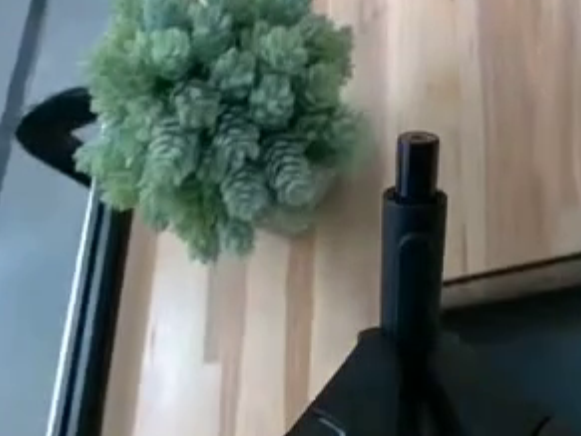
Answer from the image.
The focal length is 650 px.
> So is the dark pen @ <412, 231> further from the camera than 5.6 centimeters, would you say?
yep
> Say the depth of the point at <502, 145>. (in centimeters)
approximately 34.6 centimeters
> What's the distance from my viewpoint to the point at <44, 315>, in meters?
approximately 1.824 meters
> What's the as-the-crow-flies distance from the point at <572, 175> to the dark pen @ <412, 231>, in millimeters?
approximately 260 millimeters
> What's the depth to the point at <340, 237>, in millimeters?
approximately 375 millimeters
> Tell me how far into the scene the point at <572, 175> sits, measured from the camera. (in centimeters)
approximately 32.1 centimeters
